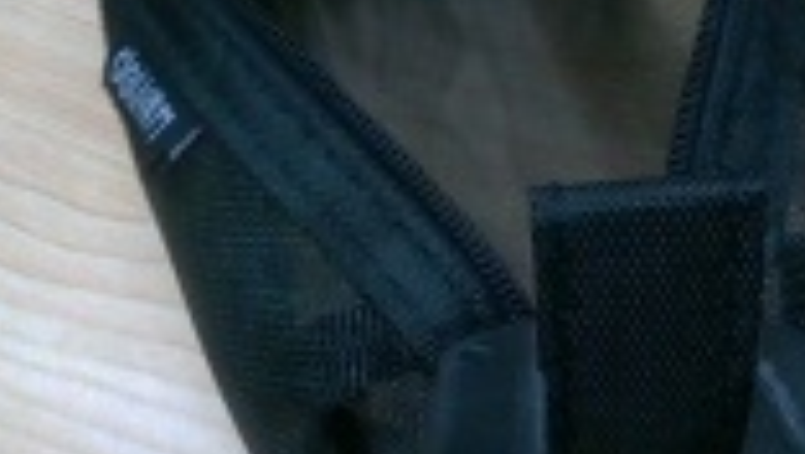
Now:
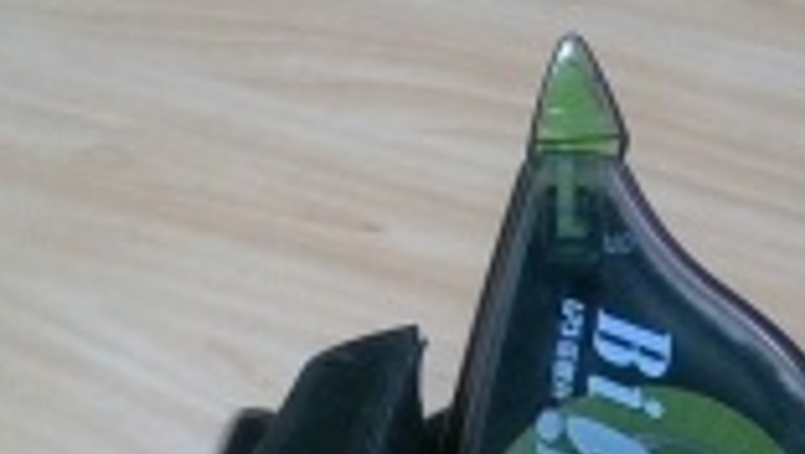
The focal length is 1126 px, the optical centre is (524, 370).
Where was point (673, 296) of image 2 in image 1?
moved
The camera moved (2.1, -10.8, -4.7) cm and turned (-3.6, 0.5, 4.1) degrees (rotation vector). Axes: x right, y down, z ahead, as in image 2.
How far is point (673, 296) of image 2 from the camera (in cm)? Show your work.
Match in image 1: it moved, so can't triangulate
Estimated depth ≈ 9.1 cm
